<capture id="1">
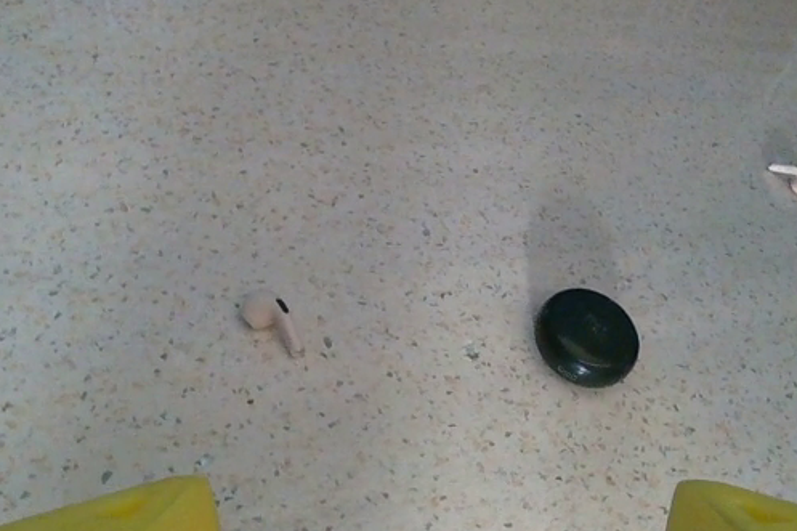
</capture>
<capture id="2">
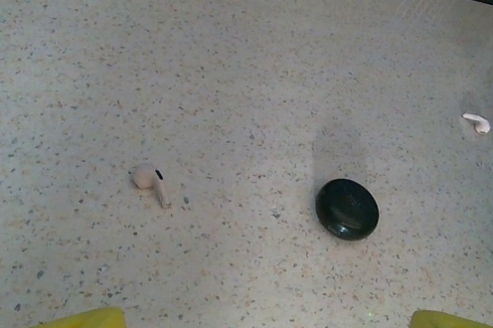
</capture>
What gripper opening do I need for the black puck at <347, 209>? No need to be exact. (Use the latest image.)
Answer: Around 5 centimetres
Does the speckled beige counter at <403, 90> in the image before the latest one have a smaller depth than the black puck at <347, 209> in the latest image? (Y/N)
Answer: N
